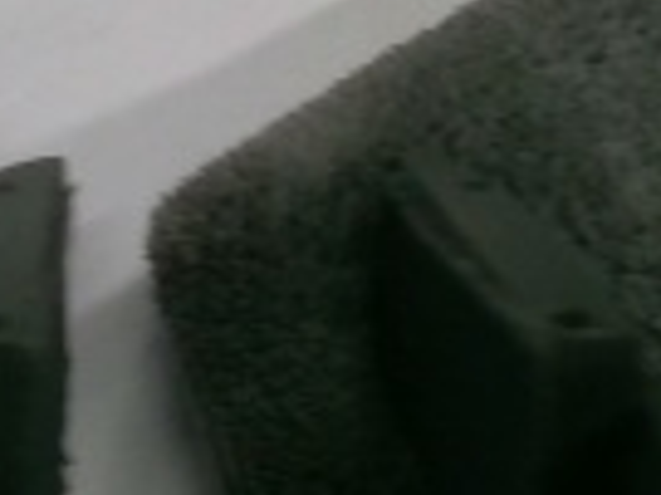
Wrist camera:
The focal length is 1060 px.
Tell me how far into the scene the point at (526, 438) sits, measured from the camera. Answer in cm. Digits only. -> 8
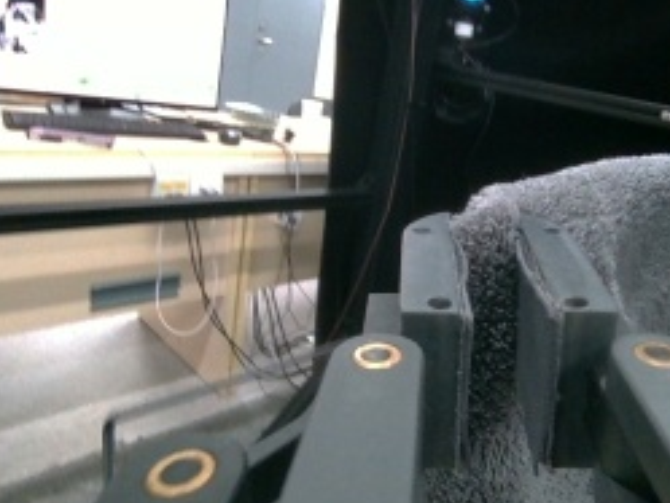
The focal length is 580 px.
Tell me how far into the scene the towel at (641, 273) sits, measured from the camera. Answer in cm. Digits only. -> 13
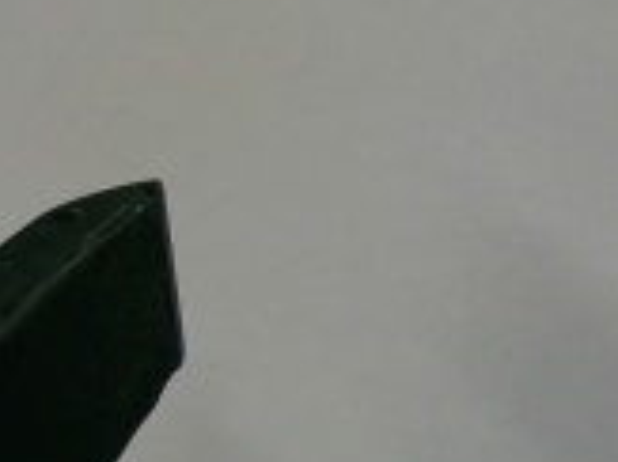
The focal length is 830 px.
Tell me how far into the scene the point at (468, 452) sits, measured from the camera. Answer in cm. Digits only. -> 14
